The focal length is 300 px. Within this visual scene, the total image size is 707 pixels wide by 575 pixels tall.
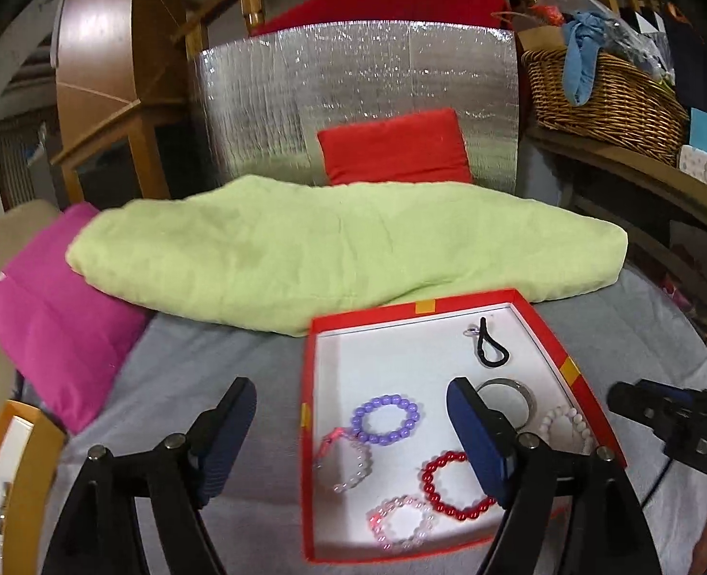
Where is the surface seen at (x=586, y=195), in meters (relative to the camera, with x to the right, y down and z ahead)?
(0.821, -0.337, 0.760)

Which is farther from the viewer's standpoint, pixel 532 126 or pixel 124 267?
pixel 532 126

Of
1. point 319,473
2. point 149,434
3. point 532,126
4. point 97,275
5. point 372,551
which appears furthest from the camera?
point 532,126

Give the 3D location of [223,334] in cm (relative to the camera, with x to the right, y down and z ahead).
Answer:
(-17.5, 6.1, 36.6)

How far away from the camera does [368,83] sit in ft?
2.318

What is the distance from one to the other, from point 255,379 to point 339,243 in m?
0.195

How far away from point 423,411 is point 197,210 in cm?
43.6

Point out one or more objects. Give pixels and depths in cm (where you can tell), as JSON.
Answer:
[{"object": "orange-framed box", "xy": [9, 454]}, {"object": "purple bead bracelet", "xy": [383, 418]}, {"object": "red cushion", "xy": [393, 147], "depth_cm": 74.4}, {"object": "pink cushion", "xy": [57, 310]}, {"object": "white bead bracelet", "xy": [568, 428]}, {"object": "folded green blanket", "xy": [340, 257], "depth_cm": 35.9}]

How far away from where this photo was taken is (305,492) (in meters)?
0.179

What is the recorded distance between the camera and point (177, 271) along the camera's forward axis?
0.313 meters

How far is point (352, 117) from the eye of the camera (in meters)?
0.765

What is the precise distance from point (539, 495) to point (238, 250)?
37.8cm

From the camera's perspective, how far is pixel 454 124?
2.407 feet

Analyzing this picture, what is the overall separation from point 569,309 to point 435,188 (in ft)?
1.189

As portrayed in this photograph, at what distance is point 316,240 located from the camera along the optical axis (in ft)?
1.232

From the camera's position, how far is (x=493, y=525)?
14.6 cm

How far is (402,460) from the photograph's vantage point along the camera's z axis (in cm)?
21.0

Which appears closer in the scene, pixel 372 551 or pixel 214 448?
pixel 214 448
